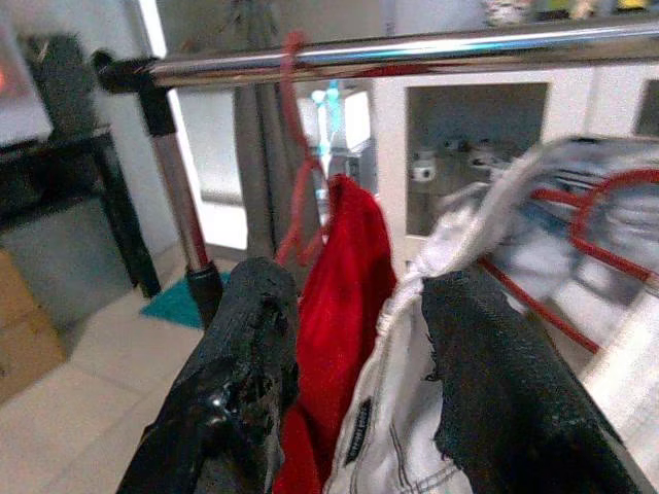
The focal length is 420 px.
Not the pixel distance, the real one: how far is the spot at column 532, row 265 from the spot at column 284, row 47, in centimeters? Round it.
About 22 centimeters, straight-line.

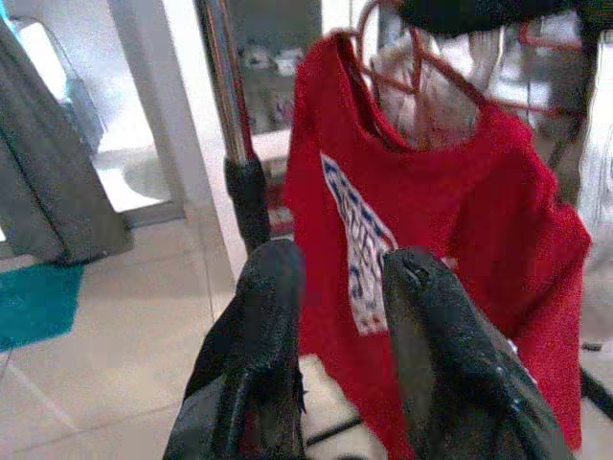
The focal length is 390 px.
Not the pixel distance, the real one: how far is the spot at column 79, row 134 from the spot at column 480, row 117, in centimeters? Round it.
About 127 centimeters, straight-line.

